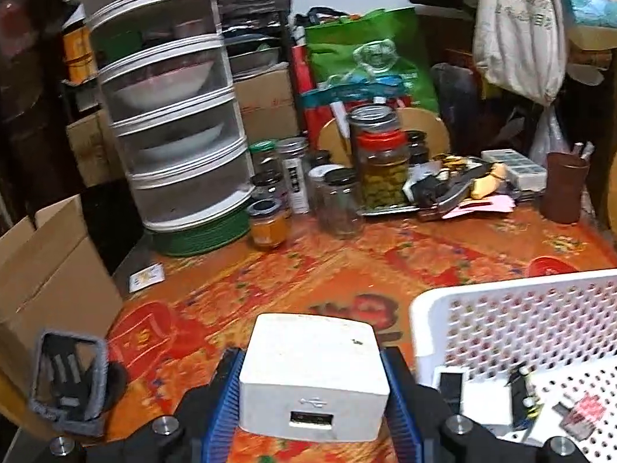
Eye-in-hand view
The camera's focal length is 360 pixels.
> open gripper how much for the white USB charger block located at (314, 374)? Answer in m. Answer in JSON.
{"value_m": 0.044}
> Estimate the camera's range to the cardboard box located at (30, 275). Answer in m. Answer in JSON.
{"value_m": 0.341}
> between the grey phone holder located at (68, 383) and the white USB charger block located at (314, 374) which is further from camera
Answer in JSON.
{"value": "grey phone holder"}
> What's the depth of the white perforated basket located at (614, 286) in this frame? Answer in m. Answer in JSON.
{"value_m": 0.250}
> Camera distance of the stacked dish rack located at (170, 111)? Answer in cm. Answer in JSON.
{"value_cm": 52.0}
